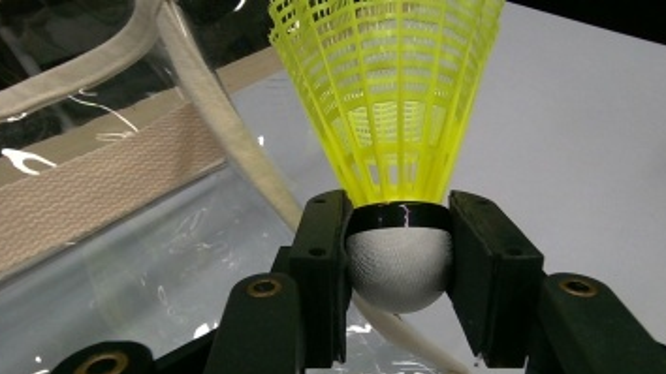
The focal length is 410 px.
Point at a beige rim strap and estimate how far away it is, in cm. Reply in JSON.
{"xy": [46, 211], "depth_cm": 13.8}
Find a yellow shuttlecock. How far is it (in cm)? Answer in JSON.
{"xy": [382, 57], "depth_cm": 8.1}
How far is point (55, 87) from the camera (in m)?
0.15
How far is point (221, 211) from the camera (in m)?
0.29
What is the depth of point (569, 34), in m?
0.48
